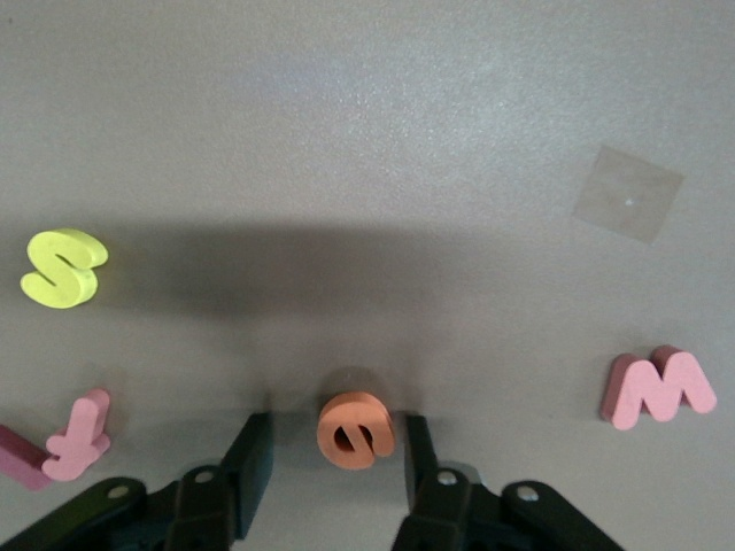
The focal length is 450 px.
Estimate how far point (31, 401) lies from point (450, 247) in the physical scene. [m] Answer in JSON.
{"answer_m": 0.156}
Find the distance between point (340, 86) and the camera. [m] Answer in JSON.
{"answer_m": 0.137}
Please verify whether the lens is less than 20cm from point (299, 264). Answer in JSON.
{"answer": true}
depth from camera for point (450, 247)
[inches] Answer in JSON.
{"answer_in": 5.8}
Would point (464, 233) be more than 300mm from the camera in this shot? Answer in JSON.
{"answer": false}
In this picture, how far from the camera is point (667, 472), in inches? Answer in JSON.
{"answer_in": 6.5}
